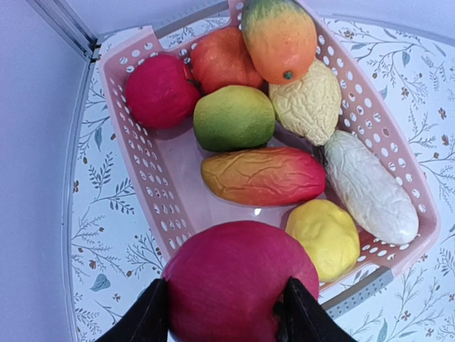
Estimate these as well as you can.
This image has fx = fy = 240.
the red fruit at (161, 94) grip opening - 65mm
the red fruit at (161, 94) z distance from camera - 209mm
